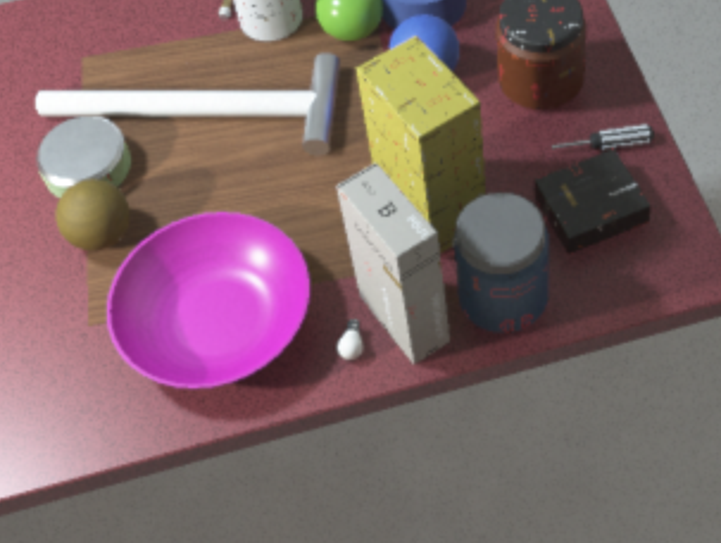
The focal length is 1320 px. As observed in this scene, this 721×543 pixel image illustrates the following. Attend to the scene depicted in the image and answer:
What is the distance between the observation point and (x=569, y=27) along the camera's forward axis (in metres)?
1.213

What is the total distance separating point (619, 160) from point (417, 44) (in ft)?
0.770

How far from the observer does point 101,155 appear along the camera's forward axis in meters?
1.274

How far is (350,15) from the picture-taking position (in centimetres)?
131.8

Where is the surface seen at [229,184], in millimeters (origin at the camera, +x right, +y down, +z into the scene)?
(-127, -84, 1283)

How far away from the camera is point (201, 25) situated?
55.19 inches

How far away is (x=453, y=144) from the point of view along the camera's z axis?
1.095m

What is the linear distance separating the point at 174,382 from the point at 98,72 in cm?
40.7

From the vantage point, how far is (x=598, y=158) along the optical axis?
121.5 cm

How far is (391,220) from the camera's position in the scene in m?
1.028

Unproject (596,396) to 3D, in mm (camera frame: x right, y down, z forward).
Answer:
(371, 197, 2073)

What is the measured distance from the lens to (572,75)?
4.109 ft

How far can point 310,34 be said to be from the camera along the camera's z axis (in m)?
1.377

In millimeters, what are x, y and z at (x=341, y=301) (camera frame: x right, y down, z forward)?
(-17, 27, 1198)
